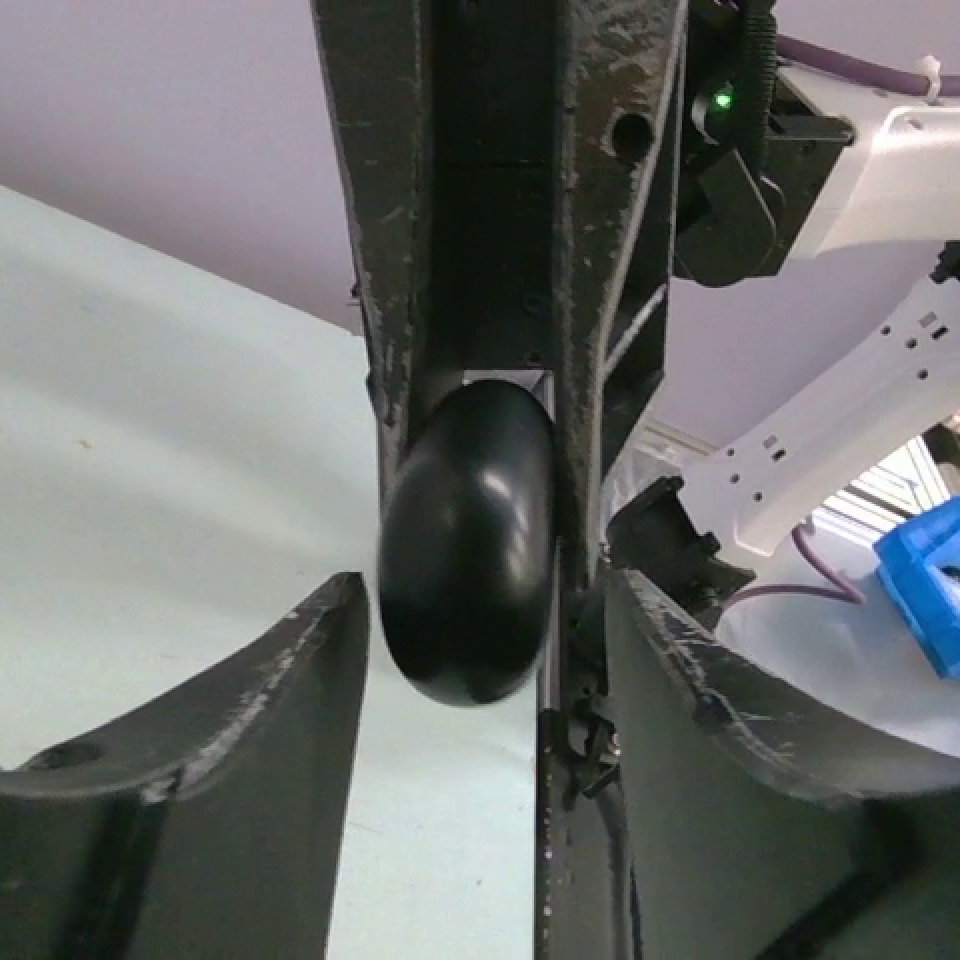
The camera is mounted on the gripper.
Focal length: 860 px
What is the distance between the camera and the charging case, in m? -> Approximately 0.12 meters
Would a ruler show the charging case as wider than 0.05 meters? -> No
